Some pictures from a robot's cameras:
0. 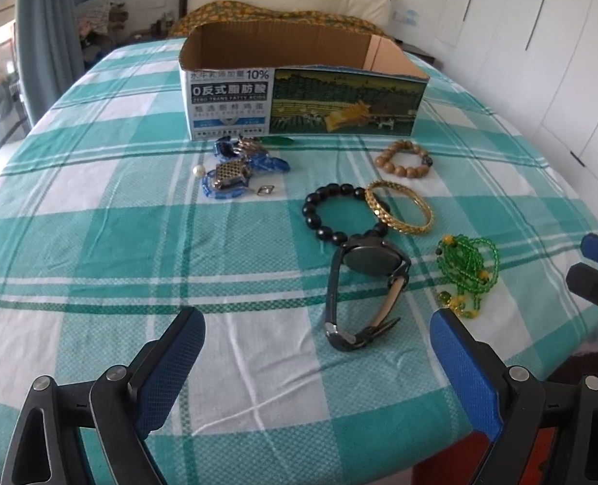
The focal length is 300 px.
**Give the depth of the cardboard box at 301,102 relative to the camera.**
28.8 centimetres

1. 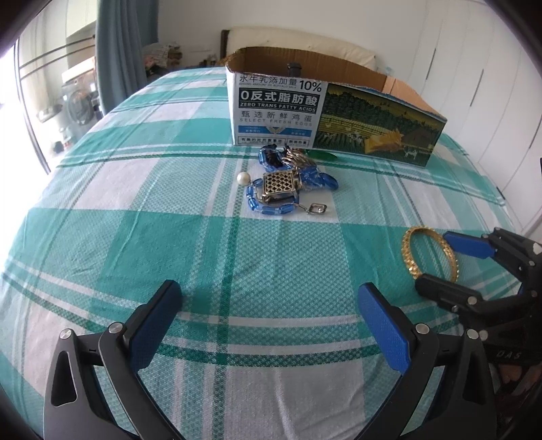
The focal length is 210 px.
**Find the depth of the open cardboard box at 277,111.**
18.3 centimetres

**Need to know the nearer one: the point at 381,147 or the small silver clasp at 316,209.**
the small silver clasp at 316,209

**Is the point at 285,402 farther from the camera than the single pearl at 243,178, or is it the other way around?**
the single pearl at 243,178

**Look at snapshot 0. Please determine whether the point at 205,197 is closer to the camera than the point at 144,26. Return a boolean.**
true

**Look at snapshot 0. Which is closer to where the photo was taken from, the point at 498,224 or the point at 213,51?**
the point at 498,224

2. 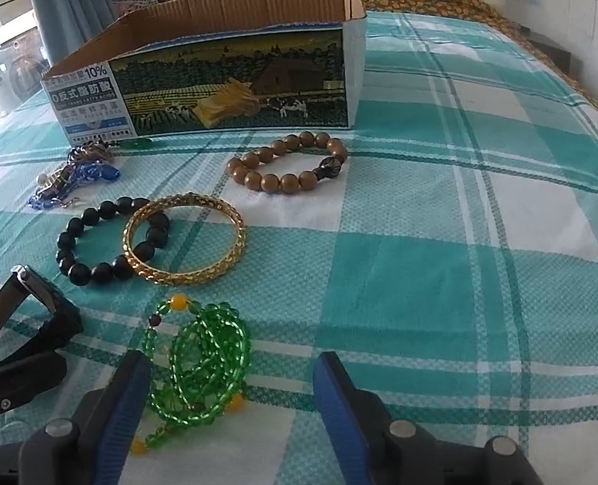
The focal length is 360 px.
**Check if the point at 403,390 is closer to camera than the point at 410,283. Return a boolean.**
true

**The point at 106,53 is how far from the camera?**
35.2 centimetres

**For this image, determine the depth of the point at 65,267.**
17.6 centimetres

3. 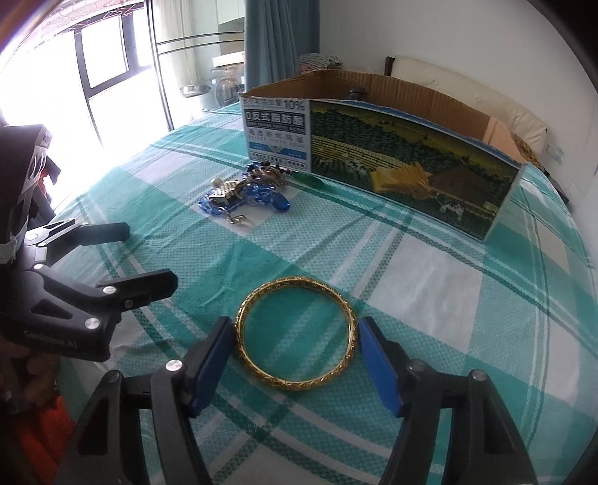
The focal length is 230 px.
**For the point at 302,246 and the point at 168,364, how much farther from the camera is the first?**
9.4 centimetres

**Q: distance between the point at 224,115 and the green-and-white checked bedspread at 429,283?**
48.6 centimetres

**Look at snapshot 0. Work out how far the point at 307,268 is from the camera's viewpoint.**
20.7 centimetres

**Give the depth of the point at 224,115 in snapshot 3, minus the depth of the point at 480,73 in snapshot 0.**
-145.0 centimetres

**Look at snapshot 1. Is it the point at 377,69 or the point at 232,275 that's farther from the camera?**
the point at 377,69

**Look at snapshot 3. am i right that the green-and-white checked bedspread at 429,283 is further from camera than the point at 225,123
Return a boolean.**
false

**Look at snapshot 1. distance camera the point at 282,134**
20.4 centimetres

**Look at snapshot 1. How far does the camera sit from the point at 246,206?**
15.8 centimetres

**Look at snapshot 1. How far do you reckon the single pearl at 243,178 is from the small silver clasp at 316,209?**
6.4 centimetres

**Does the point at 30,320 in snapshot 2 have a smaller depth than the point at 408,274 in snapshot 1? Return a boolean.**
false

